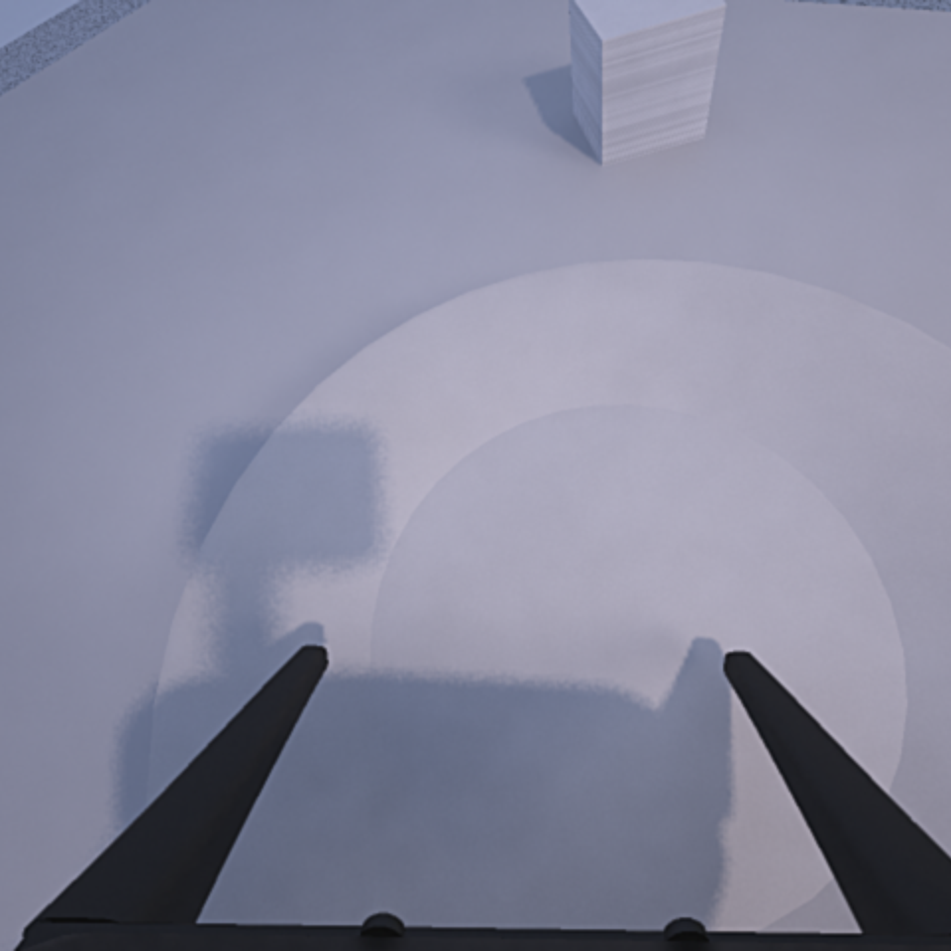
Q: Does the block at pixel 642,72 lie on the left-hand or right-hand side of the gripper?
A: right
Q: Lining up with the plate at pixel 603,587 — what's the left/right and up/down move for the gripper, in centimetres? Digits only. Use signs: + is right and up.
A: 2, 1
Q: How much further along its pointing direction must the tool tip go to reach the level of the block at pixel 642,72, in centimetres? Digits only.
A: 15
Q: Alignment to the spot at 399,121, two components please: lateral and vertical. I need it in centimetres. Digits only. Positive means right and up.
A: -7, 19
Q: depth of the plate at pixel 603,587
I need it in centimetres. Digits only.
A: 15
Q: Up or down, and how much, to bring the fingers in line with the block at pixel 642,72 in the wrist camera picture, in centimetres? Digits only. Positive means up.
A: 18
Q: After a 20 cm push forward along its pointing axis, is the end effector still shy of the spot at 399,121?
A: Yep
